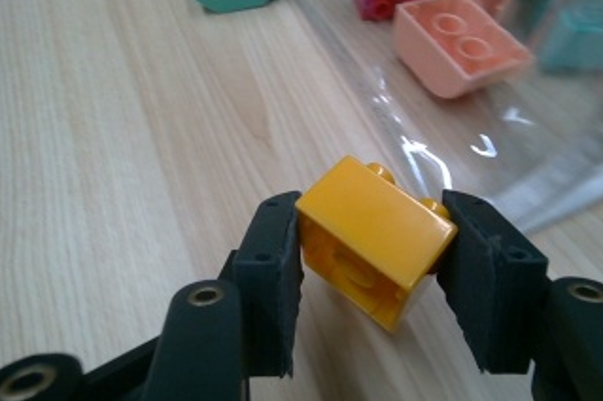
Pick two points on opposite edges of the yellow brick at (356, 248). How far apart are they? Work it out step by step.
Real span ≈ 2.7 cm
Edge pixels: (332, 285), (398, 188)
Apparent span = √((398 − 332)² + (285 − 188)²) = 117 px
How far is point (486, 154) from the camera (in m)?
0.158
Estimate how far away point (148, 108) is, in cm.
16.4
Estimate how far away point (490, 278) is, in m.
0.071
